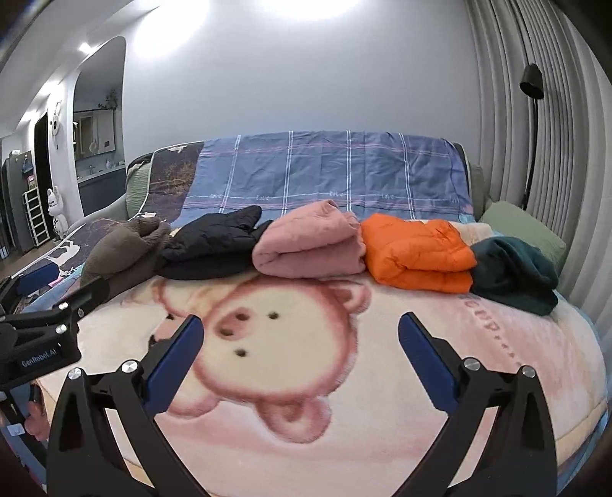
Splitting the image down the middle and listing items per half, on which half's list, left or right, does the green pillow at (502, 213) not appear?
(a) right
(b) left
(b) left
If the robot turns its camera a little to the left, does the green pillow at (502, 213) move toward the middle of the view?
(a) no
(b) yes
(a) no
